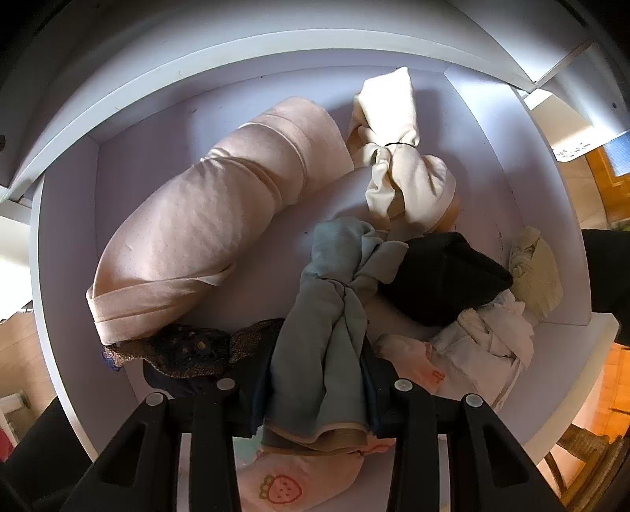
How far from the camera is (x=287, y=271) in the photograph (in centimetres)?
20.2

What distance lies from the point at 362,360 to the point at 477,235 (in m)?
0.23

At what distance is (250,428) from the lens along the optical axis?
0.216ft

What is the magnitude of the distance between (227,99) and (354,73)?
0.18m

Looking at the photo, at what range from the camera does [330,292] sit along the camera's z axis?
0.387 ft

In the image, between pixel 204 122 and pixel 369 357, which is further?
pixel 204 122

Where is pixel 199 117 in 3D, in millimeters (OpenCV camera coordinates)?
(-144, -198, 235)

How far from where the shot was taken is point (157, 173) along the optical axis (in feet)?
0.72

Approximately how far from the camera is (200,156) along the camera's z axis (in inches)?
8.88

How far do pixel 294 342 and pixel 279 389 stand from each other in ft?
0.07

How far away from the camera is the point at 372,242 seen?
13.4 cm

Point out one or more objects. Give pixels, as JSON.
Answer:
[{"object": "white drawer", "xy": [67, 252]}]

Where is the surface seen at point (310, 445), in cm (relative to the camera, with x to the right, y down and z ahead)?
(-0.1, 6.9, 8.1)

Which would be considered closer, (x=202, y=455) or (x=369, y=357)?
(x=202, y=455)

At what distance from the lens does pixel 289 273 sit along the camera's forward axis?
0.664ft

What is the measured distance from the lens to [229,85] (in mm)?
245

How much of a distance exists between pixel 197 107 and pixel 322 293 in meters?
0.30

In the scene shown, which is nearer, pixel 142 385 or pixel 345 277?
pixel 345 277
